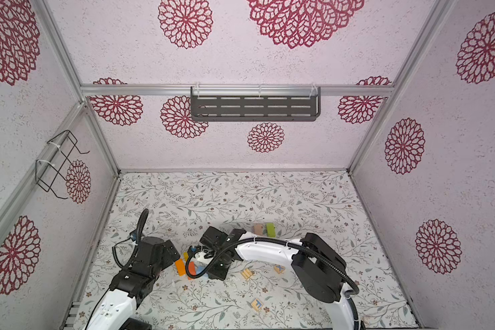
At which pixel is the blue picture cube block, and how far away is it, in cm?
(257, 304), 82.5 cm
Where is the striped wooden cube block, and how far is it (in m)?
(245, 273), 0.893 m
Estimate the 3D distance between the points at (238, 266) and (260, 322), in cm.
19.8
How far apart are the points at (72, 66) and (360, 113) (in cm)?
112.9
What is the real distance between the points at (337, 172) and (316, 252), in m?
0.788
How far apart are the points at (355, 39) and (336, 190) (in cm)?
60.6
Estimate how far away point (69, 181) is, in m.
0.912
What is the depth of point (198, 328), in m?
0.794
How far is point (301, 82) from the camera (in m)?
0.949
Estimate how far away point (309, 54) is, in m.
0.868
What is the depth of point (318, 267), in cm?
55.1
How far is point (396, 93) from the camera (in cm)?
94.2
